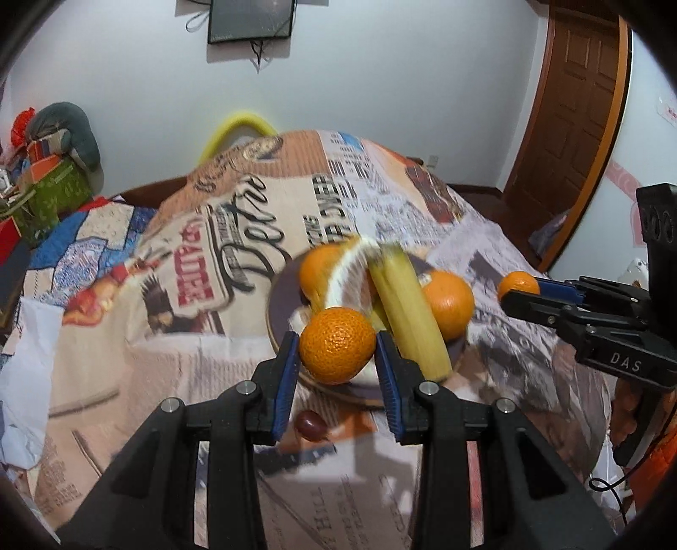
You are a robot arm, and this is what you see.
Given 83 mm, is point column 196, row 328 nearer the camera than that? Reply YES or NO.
NO
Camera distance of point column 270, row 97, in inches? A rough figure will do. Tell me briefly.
From the viewpoint of this photo, point column 270, row 97 is 43 in away.
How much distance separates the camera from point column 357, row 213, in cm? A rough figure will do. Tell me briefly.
From the lens, point column 357, row 213 is about 42 cm away.
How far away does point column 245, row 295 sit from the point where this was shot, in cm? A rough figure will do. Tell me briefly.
The z-distance from the camera to point column 245, row 295 is 24 cm.
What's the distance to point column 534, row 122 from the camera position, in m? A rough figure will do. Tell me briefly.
The depth of point column 534, row 122 is 1.40 m.
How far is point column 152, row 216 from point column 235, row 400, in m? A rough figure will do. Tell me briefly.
Between point column 152, row 216 and point column 235, row 400, the distance is 0.86 m.
